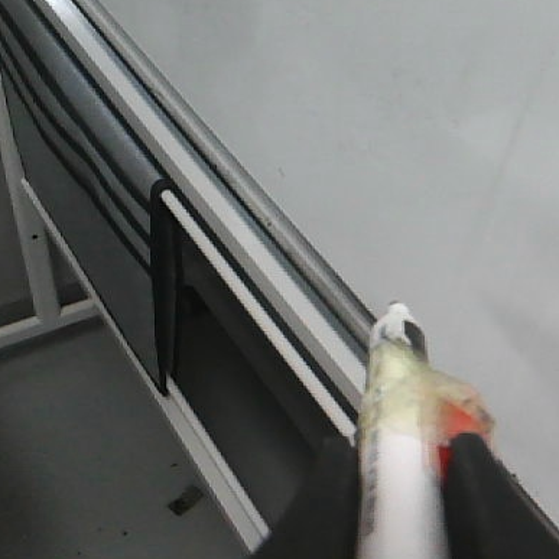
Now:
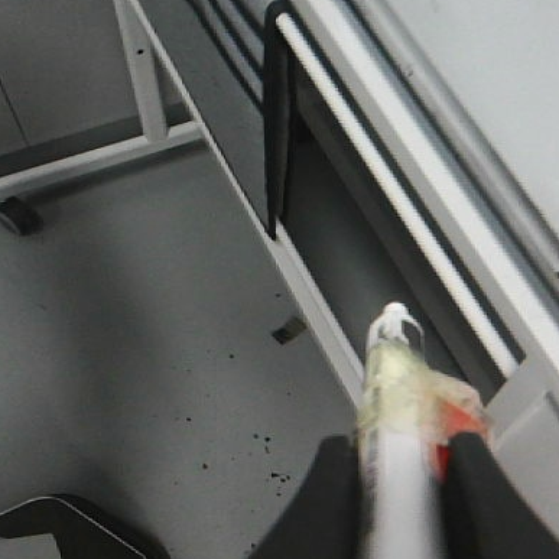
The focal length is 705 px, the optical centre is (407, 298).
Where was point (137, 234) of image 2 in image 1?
[26, 415]
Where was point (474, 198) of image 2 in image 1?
[330, 321]
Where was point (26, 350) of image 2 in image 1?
out of view
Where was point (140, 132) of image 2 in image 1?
[33, 313]
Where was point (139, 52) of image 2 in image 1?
[33, 238]
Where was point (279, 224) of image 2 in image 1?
[170, 381]
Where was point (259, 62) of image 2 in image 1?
[146, 231]
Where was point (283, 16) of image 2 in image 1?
[167, 192]
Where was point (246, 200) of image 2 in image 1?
[138, 362]
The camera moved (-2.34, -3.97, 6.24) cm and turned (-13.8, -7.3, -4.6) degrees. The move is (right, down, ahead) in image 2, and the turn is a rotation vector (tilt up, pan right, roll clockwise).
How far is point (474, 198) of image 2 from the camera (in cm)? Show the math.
In image 1: (330, 321)
Lens distortion: small
With the camera's turn undone = (330, 321) rotated by (13.8, 7.3, 4.6) degrees = (425, 147)
Disparity in y = 147 - 198 = -51 px
Pixels from centre = 147 - 298 = -151 px
Depth = (focal length · move down - pixels from centre · move ahead) / disparity = (705 · (-3.97) - (-151) · 6.24) / (-51) = (-2798.85 - (-942.24)) / (-51) = -1856.61 / (-51) = 36.4 cm
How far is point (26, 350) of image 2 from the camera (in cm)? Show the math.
In image 1: out of view, so can't triangulate
Depth ≈ 108.5 cm
